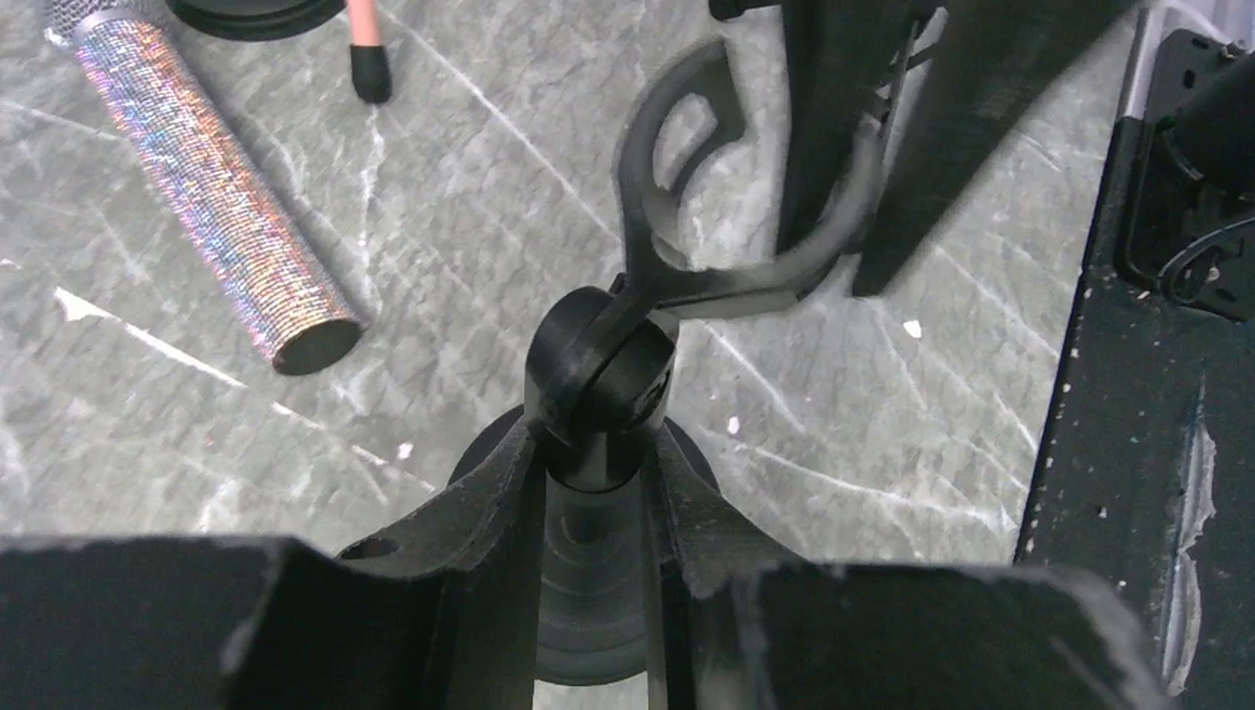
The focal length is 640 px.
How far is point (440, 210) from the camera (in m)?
0.315
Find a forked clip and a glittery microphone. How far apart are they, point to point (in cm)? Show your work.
Forked clip: at (640, 222), depth ≈ 9.7 cm
Glittery microphone: at (207, 178), depth ≈ 26.7 cm
Gap across the image ≈ 18.7 cm
Depth gap = 26.7 - 9.7 = 17.0 cm
Total distance = √(gap across the image² + depth gap²) = √(18.7² + 17.0²) = 25.3 cm
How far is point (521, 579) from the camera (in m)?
0.104
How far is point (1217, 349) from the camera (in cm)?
32.0
